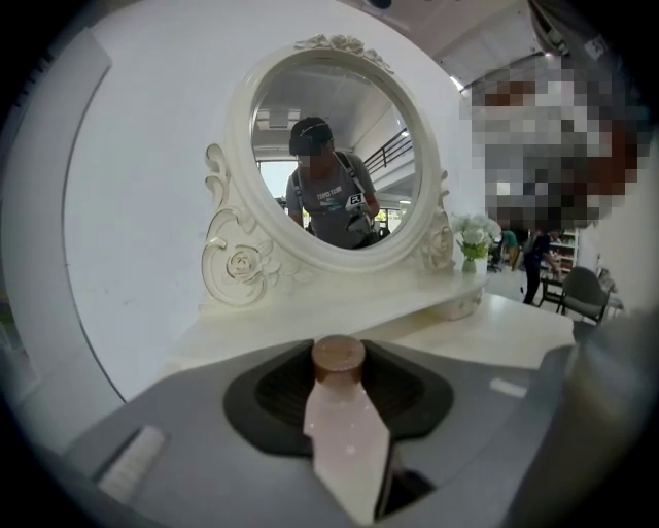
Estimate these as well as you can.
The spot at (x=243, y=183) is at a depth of 23cm.
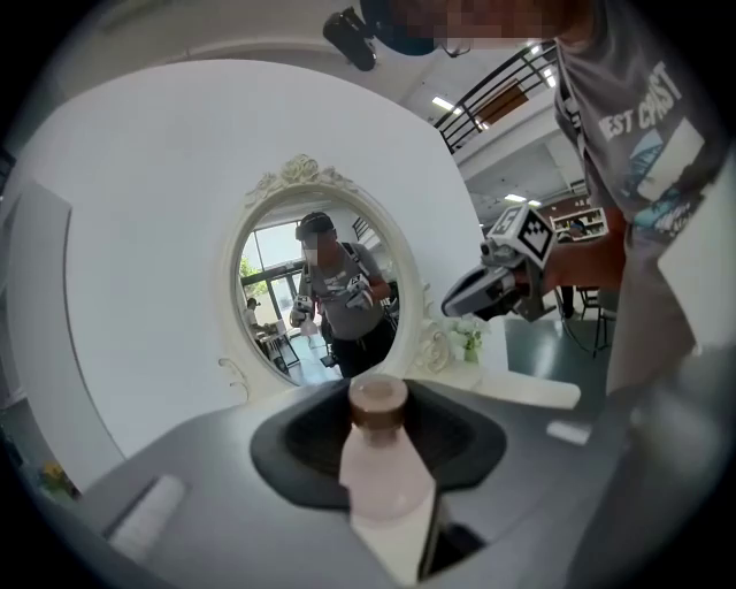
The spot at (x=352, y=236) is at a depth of 51cm.
